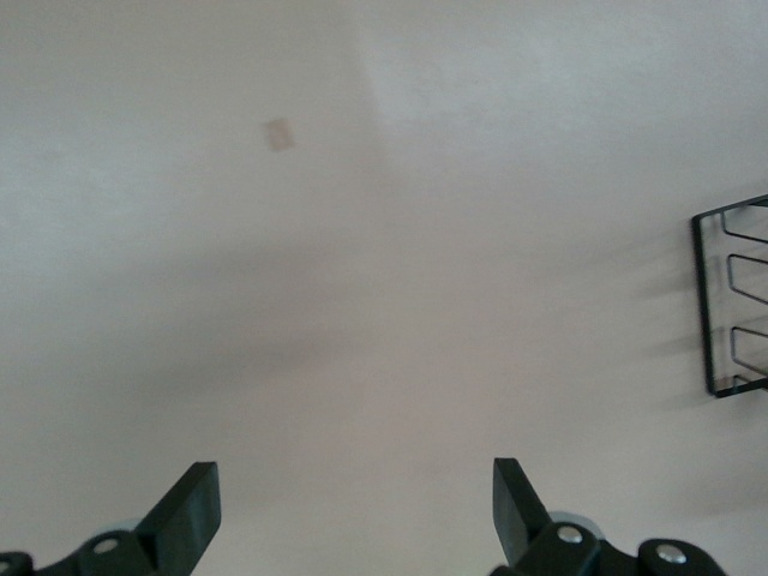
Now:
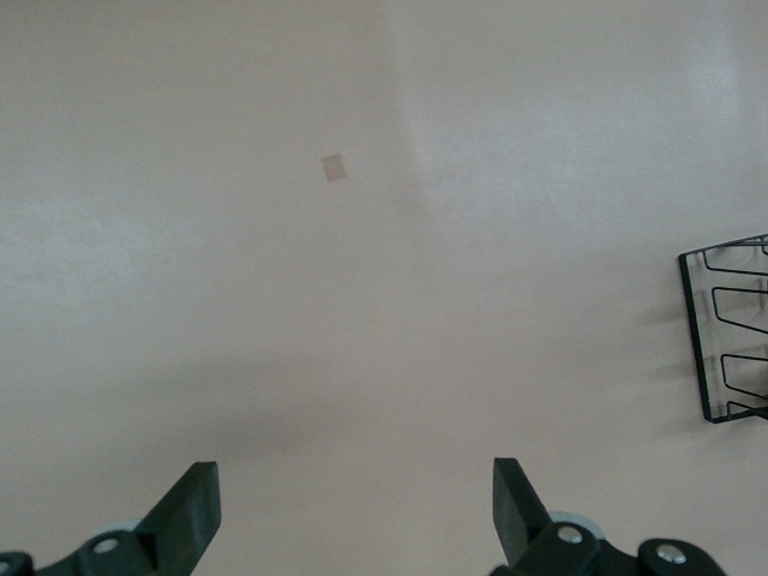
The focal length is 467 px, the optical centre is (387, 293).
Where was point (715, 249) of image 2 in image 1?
[737, 208]
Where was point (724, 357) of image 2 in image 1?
[734, 329]
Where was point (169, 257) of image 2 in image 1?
[100, 252]
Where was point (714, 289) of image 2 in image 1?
[730, 256]
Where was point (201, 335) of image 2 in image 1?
[150, 336]
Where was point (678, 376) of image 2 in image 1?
[682, 349]
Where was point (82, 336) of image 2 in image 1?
[18, 345]
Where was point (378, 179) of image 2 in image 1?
[334, 145]
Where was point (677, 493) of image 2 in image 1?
[673, 467]
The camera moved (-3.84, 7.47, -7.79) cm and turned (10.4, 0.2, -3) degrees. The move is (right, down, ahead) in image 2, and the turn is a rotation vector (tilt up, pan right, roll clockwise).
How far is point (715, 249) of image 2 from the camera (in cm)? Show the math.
Match in image 1: (737, 208)
Lens distortion: small
With the camera's turn undone = (737, 208) rotated by (-10.4, -0.2, 3) degrees = (732, 312)
Parallax in y = 312 - 249 = 63 px
Pixels from centre = 312 - 293 = 19 px
Depth = (focal length * move down - pixels from centre * move ahead) / parallax = (467 * 7.47 - 19 * (-7.79)) / 63 = (3488.49 - (-148.01)) / 63 = 3636.5 / 63 = 57.7 cm
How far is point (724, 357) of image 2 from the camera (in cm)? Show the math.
Match in image 1: (734, 329)
Lens distortion: small
With the camera's turn undone = (734, 329) rotated by (-10.4, -0.2, 3) degrees = (739, 435)
Parallax in y = 435 - 357 = 78 px
Pixels from centre = 435 - 293 = 142 px
Depth = (focal length * move down - pixels from centre * move ahead) / parallax = (467 * 7.47 - 142 * (-7.79)) / 78 = (3488.49 - (-1106.18)) / 78 = 4594.67 / 78 = 58.9 cm
